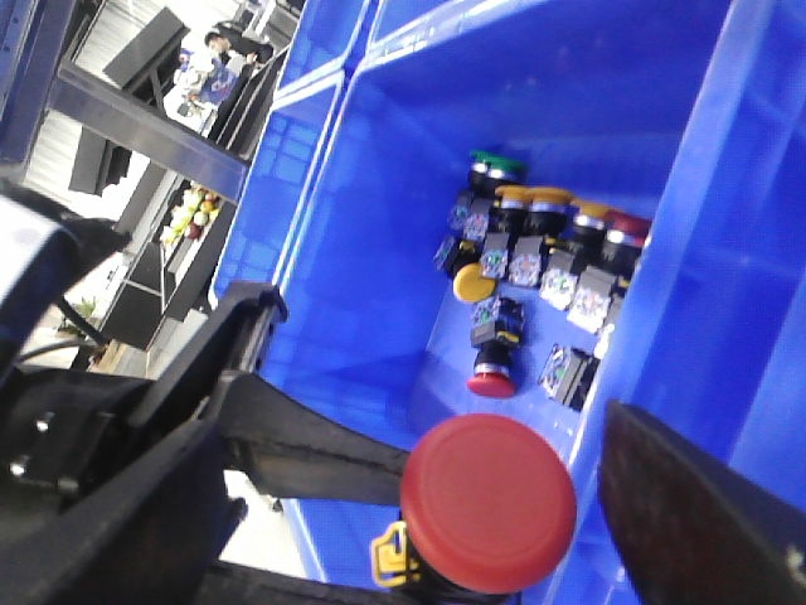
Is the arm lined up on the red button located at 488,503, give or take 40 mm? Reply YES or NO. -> YES.
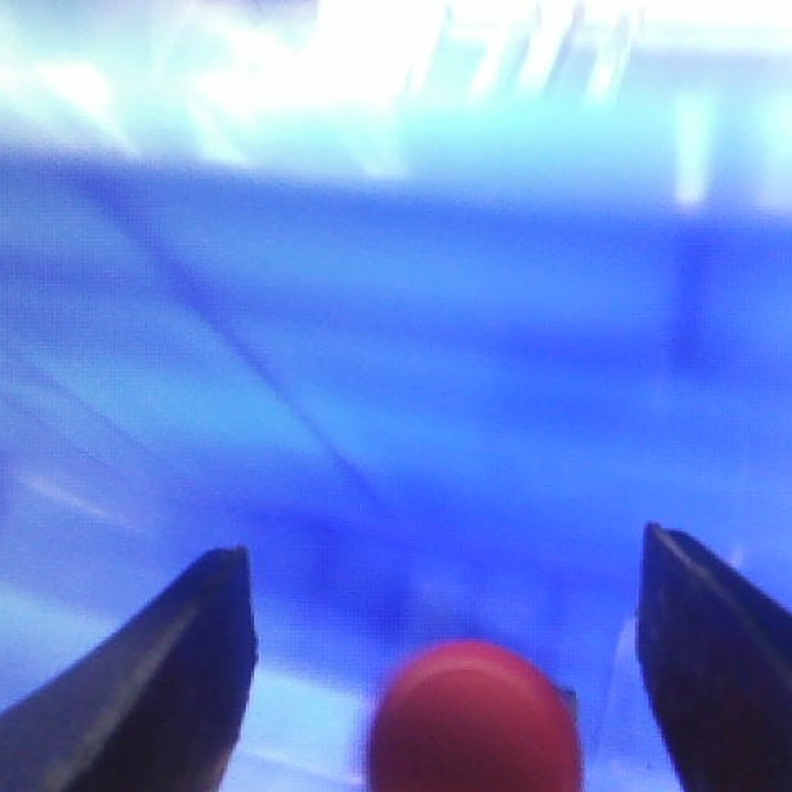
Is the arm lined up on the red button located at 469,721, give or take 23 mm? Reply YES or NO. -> NO.
